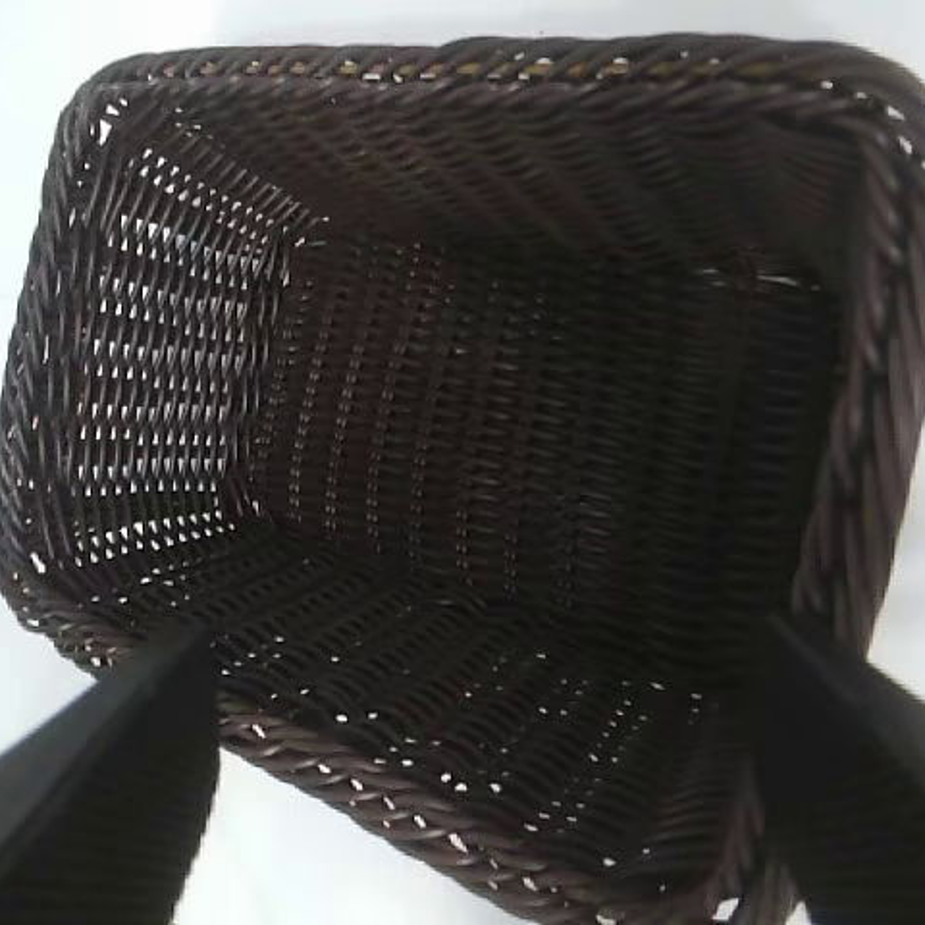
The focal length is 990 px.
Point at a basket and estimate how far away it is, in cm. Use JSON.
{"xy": [476, 374], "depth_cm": 34.5}
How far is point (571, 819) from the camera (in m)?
0.23
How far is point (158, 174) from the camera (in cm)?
36.0
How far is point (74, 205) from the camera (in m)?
0.35
